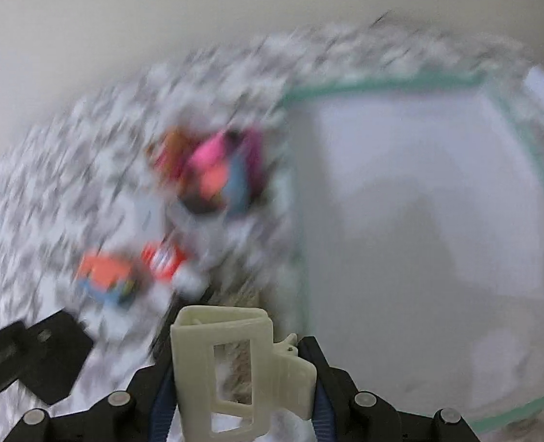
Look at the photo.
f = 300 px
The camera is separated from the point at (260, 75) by 35.2 centimetres.
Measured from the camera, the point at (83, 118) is 45.8 centimetres away.
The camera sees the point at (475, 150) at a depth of 22.8 centimetres.
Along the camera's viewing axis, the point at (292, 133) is 28.0 centimetres out.
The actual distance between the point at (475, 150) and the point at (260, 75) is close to 26.4 centimetres.
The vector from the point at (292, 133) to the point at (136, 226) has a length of 18.0 centimetres.
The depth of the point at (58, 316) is 14.7 centimetres.
